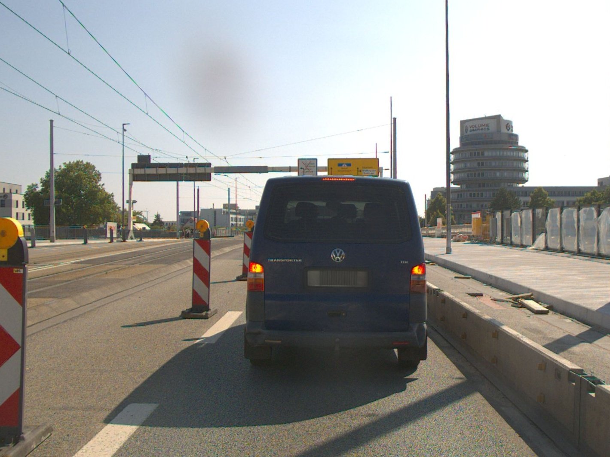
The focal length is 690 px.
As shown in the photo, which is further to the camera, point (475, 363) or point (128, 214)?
point (128, 214)

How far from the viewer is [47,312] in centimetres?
1082

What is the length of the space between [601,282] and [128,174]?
70.6 meters

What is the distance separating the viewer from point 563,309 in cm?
1279

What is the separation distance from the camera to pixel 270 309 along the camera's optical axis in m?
6.71

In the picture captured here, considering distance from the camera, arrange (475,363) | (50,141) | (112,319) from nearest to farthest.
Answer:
(475,363) < (112,319) < (50,141)

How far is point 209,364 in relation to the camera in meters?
7.62

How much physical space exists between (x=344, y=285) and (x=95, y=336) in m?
4.12

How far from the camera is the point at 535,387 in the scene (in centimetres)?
568

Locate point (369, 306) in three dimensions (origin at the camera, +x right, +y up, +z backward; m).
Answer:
(0.62, -0.71, -6.61)

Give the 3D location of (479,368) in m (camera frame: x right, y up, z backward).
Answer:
(1.85, -1.42, -7.30)

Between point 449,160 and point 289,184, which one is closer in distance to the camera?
point 289,184

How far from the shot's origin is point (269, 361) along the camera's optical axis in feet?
24.2

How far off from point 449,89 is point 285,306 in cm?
2506

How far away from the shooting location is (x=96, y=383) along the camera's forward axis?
6.68 m

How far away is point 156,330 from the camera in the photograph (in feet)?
32.1

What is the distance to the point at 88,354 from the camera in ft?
26.1

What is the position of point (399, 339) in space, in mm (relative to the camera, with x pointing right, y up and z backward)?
(899, -1006, -6586)

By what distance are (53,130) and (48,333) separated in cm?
5341

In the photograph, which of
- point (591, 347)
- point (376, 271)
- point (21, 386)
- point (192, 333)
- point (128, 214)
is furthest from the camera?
point (128, 214)

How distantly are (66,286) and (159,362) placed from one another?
7418 mm

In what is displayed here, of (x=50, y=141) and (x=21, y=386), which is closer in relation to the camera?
(x=21, y=386)

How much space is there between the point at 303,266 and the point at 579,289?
923 cm
